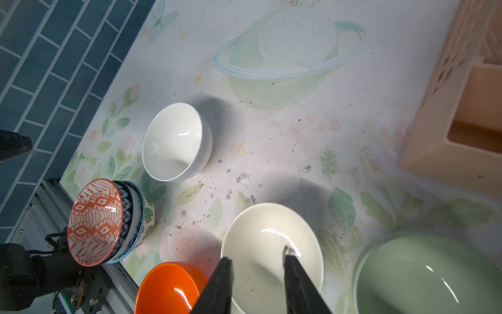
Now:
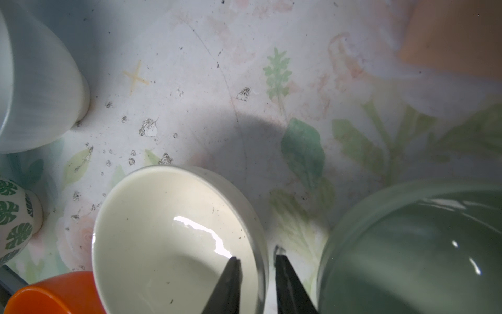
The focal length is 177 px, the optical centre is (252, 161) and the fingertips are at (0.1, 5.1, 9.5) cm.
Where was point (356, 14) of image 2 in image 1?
[375, 138]
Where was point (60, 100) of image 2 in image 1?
[204, 157]
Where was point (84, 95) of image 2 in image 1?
[210, 154]
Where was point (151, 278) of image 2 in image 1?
[241, 271]
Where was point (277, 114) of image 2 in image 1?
[326, 183]
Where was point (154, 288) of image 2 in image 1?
[241, 280]
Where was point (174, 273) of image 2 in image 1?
[252, 273]
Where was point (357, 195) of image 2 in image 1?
[376, 240]
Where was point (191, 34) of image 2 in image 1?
[278, 132]
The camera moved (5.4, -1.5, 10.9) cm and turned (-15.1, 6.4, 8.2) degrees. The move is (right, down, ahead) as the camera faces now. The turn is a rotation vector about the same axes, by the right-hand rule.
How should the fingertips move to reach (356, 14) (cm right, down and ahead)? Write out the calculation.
Same point in image 1: (375, 138)
Lens distortion: small, but non-square pixels can throw off triangulation
Depth ~ 12.4 cm
Right of the camera ~ 7.3 cm
Down from the camera ~ -9.7 cm
Offset = (right, down, depth) - fingertips = (7.3, -9.7, 12.4) - (0.1, 5.1, 9.5) = (7.2, -14.8, 2.9) cm
Between the fingers? no
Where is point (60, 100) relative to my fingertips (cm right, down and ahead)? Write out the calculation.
Same point in image 1: (204, 157)
Lens distortion: small
With the camera's turn undone = (204, 157) rotated by (15.1, -6.4, -8.2) degrees = (176, 117)
Parallax in x = 176 - 60 = 116 px
Pixels from centre = 176 - 252 = -76 px
Depth = (focal length * move right - pixels from centre * move ahead) / parallax = (177 * 5.4 - (-76) * 10.9) / 116 = (955.8 - (-828.4)) / 116 = 1784.2 / 116 = 15.4 cm
Right of the camera ~ -16.8 cm
Down from the camera ~ -5.0 cm
Offset = (right, down, depth) - fingertips = (-16.8, -5.0, 15.4) - (0.1, 5.1, 9.5) = (-16.9, -10.1, 5.9) cm
Between the fingers? no
